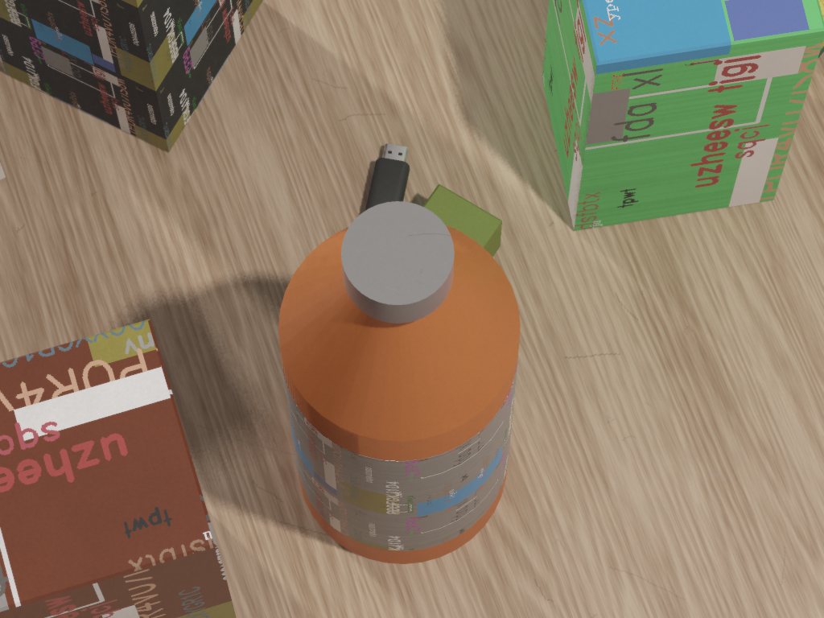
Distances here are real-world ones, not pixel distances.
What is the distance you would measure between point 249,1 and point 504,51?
91 mm

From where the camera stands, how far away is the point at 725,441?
83.4 cm

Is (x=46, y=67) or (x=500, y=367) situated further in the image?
(x=46, y=67)

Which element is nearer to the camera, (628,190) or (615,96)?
(615,96)

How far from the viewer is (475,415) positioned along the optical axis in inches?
27.90

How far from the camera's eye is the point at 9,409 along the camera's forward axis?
2.192 feet

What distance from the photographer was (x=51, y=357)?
0.674m

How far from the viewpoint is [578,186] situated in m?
0.833

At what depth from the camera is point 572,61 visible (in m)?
0.800

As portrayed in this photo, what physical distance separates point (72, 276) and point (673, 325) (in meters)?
0.204

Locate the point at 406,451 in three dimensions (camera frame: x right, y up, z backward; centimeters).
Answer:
(-0.1, -4.0, -71.4)

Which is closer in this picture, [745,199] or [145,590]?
[145,590]

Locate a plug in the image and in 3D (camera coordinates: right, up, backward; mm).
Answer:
(389, 176), at (-8, 45, -861)

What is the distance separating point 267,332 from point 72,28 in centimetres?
12.0

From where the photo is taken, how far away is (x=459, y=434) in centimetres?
71.5

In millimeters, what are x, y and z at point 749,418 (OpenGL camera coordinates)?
(112, -36, -837)

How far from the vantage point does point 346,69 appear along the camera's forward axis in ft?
2.908

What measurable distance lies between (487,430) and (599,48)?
0.391ft
